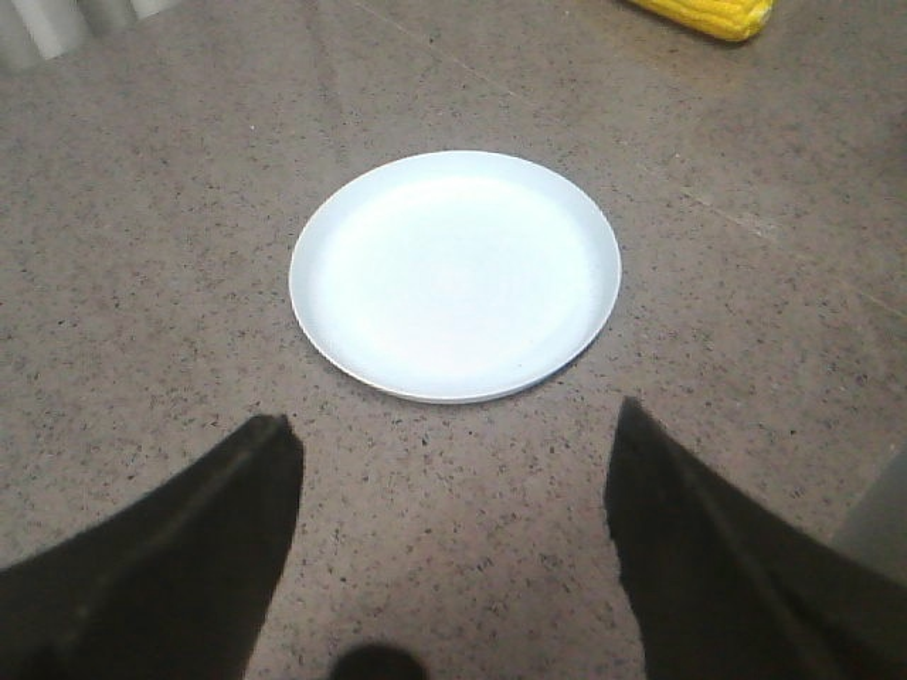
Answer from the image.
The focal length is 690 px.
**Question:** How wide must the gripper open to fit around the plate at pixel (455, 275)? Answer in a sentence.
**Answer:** The real-world width of the plate at pixel (455, 275) is close to 181 millimeters.

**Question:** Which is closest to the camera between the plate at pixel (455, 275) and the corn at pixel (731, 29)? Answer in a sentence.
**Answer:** In this photo, of the plate at pixel (455, 275) and the corn at pixel (731, 29), the one closer to the camera is the plate.

